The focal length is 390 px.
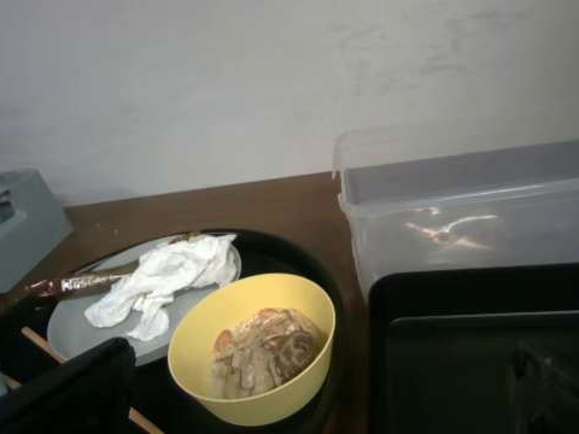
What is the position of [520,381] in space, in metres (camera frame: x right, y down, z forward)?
(0.053, 0.038, 0.085)

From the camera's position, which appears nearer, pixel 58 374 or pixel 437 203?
pixel 58 374

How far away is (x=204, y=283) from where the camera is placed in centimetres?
38.8

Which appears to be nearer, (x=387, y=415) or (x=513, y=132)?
(x=387, y=415)

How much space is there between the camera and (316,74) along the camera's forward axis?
0.56 metres

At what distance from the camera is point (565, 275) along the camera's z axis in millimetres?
277

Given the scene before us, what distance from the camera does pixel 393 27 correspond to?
51.2cm

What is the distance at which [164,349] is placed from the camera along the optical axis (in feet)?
1.07

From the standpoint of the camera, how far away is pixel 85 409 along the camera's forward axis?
80 millimetres

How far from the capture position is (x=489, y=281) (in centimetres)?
29.0

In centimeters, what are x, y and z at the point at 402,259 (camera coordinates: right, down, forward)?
(9.0, 3.4, 30.6)

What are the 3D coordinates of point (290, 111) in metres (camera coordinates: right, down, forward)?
(0.002, -0.158, 0.588)

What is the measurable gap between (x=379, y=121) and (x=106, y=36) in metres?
0.41

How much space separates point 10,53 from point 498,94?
710mm

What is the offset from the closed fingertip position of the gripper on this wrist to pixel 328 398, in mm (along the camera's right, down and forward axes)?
(19, 84, 159)

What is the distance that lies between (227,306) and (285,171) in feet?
1.13

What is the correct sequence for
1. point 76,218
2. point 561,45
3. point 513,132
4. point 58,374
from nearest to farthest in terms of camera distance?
point 58,374
point 561,45
point 513,132
point 76,218

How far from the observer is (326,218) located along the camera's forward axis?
49.4 cm

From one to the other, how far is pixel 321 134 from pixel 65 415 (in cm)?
55.7

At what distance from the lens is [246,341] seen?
12.12 inches

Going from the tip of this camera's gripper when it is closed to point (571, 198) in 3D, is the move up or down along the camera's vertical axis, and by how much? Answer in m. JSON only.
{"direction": "up", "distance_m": 0.048}

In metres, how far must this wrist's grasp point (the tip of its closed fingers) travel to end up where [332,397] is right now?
0.18

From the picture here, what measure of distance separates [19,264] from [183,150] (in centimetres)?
27.0

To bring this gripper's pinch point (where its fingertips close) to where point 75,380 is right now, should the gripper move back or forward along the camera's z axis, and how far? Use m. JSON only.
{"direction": "back", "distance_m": 0.018}

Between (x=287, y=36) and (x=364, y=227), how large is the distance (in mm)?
360

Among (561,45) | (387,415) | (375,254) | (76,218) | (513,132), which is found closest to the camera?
(387,415)

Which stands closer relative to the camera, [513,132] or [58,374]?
[58,374]
